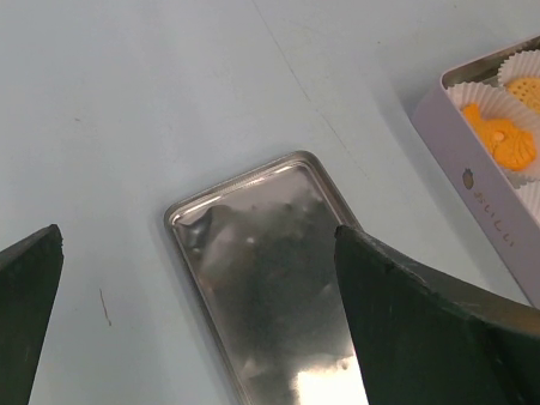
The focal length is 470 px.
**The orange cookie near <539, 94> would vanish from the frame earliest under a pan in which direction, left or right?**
left

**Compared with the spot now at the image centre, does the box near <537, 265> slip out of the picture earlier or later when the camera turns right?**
later

